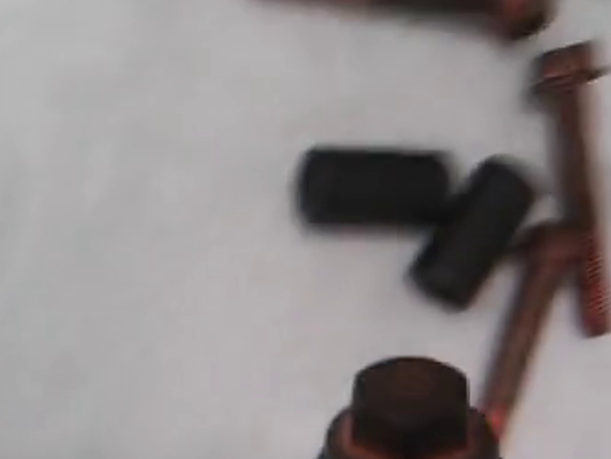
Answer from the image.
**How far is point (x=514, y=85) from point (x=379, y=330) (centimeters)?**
6.4 centimeters

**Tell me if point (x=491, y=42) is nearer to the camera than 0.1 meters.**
No

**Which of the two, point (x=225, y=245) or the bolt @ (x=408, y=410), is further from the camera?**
Point (x=225, y=245)

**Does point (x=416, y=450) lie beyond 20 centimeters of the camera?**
No

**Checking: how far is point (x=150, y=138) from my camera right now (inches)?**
7.3 inches

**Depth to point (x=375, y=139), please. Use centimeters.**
19.8 centimeters

